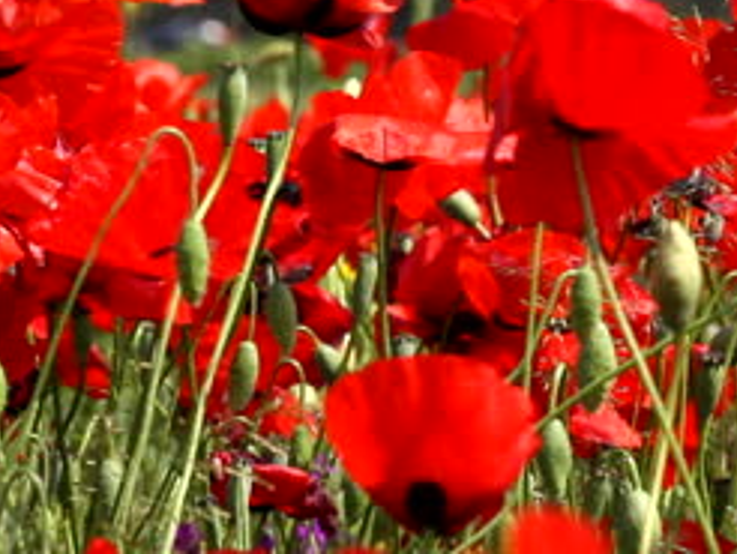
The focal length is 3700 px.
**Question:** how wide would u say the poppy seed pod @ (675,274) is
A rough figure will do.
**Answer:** 11 mm

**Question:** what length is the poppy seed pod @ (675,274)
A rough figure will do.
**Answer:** 24 mm

